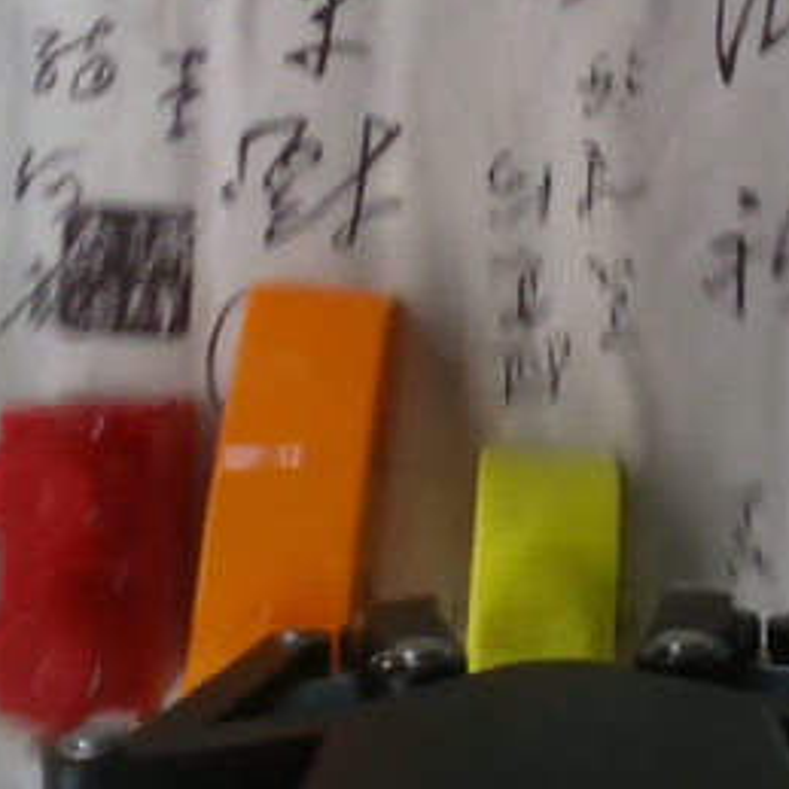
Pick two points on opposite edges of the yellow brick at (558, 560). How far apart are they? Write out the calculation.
Actual size ≈ 3.1 cm
Edges: (474, 556), (620, 564)
Apparent size = √((620 − 474)² + (564 − 556)²) = 146 px
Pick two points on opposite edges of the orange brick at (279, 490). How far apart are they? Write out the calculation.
Actual size ≈ 3.3 cm
Edges: (213, 482), (370, 503)
Apparent size = √((370 − 213)² + (503 − 482)²) = 158 px
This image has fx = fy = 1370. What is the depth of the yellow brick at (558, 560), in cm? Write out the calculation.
Depth = focal length × actual size / apparent size = 1370 × 3.1 / 146 = 29.1 cm
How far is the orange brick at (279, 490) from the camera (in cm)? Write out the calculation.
Depth = focal length × actual size / apparent size = 1370 × 3.3 / 158 = 28.6 cm
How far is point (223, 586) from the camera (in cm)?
28.3
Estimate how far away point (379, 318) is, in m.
0.305
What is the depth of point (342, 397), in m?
0.296
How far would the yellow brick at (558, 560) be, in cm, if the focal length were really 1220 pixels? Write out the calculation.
Depth = focal length × actual size / apparent size = 1220 × 3.1 / 146 = 25.9 cm
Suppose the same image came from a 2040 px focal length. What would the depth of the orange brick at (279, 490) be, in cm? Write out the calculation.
Depth = focal length × actual size / apparent size = 2040 × 3.3 / 158 = 42.6 cm
